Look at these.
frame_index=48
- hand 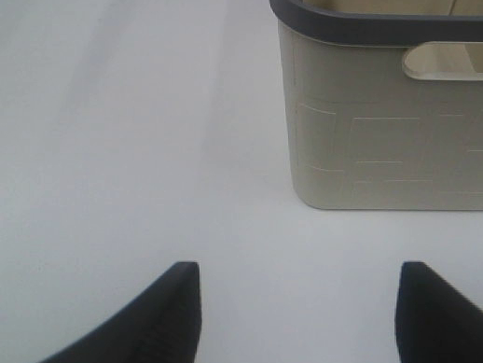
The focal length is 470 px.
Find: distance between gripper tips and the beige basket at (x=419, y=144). 199 millimeters
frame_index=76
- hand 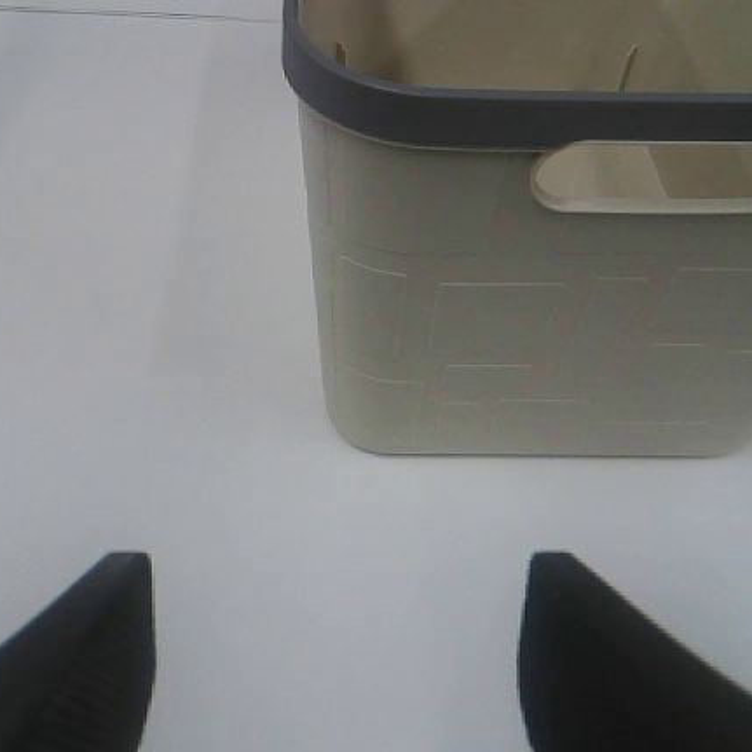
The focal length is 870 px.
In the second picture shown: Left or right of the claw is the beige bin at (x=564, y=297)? Right
